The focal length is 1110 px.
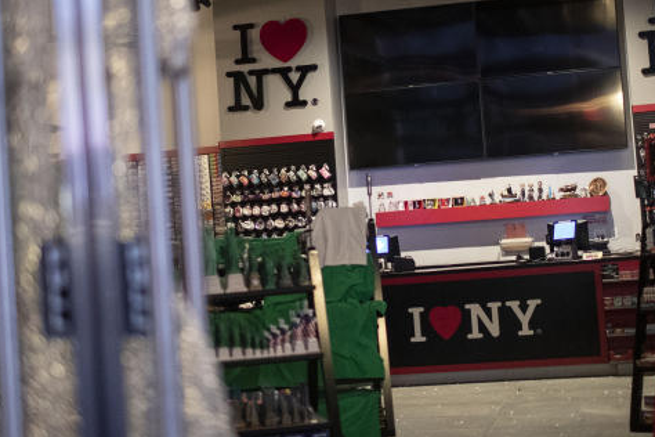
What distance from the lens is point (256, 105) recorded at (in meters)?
10.7

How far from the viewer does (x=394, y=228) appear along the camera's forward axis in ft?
35.4

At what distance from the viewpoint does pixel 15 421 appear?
2030 millimetres

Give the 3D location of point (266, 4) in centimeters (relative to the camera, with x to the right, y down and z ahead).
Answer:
(-60, -207, 1063)

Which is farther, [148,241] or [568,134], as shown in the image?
[568,134]

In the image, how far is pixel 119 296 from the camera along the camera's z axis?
6.58 feet

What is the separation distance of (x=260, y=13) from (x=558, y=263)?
3.96 m

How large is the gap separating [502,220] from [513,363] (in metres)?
2.16

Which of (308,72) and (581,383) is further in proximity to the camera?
(308,72)

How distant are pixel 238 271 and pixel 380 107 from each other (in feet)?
17.8

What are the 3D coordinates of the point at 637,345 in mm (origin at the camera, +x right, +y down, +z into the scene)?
(1643, 667, 5922)

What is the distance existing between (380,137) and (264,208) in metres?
1.31

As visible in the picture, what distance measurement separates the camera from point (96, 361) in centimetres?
201

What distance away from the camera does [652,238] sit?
8.70m

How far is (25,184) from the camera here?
2058mm

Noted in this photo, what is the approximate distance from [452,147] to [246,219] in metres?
2.09

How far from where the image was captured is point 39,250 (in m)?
2.05

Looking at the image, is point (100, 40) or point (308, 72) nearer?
point (100, 40)

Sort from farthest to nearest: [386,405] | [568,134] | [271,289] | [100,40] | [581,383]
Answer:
[568,134]
[581,383]
[386,405]
[271,289]
[100,40]

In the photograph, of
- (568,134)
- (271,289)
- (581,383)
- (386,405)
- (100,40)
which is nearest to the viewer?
(100,40)

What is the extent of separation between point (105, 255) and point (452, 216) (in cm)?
853

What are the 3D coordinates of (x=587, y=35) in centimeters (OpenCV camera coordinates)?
(239, -168, 1010)

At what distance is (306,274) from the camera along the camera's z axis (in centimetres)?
519
